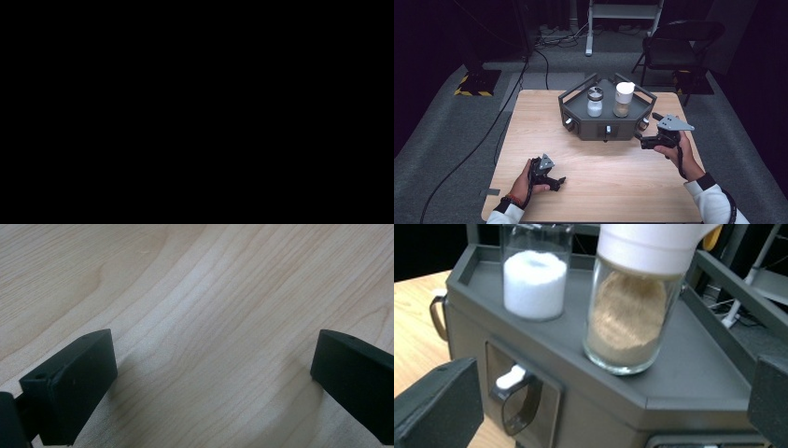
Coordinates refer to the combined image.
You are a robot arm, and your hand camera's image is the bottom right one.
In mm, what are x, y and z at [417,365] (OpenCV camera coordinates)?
(-186, 31, 303)

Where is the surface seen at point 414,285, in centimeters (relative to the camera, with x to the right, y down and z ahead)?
(-26.9, -7.6, 43.6)

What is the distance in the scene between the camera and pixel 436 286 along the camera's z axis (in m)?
0.443

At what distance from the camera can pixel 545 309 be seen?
23.4 centimetres

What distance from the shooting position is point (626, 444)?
0.487 feet

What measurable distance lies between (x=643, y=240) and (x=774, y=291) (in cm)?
186.4

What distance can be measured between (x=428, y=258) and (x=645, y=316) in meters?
0.857

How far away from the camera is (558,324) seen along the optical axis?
243mm

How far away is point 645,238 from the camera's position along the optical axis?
0.146 m

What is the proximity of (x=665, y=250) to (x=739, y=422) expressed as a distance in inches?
3.81

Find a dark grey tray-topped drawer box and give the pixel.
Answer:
(677, 361)

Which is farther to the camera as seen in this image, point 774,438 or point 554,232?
point 554,232

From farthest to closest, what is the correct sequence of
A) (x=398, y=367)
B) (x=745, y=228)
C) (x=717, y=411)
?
(x=745, y=228)
(x=398, y=367)
(x=717, y=411)

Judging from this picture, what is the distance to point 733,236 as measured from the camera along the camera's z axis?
74.33 inches

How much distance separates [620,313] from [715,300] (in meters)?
2.103

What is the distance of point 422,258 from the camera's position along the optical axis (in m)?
0.817

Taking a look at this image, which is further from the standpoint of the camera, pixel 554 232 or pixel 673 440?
pixel 554 232

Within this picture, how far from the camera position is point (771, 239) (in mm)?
1723
